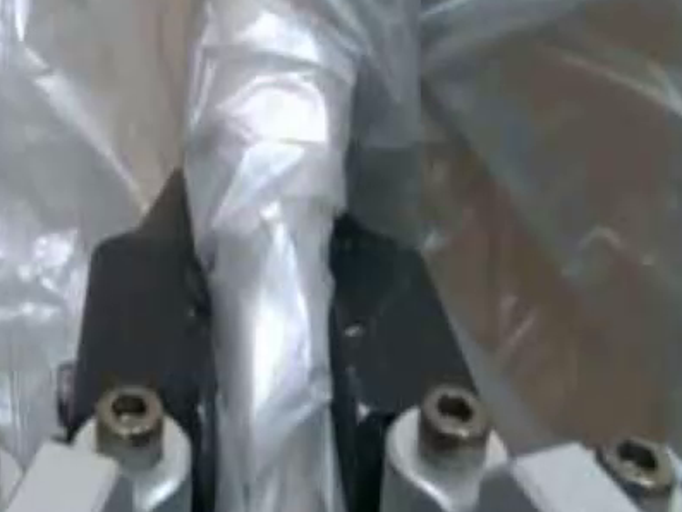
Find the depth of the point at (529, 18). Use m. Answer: 0.17 m
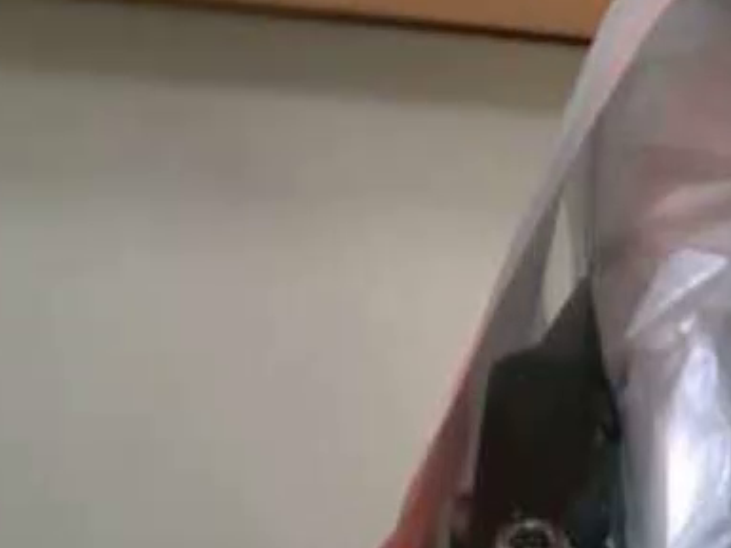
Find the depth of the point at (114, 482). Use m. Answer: 0.30 m
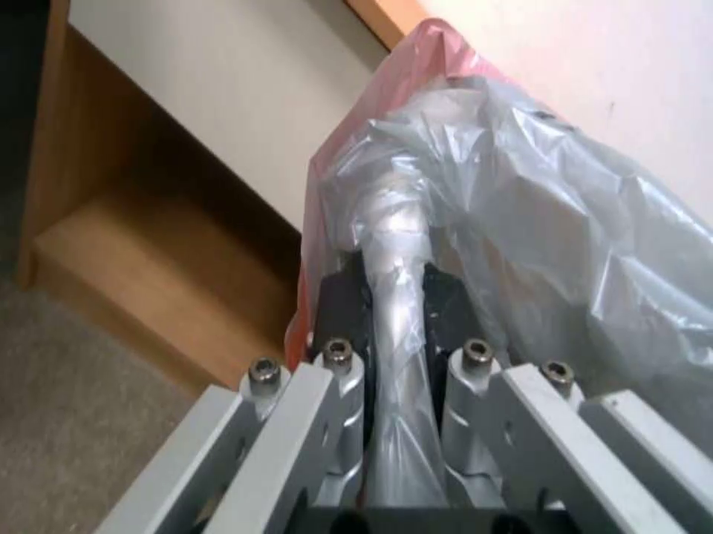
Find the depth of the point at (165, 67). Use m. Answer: 0.28 m
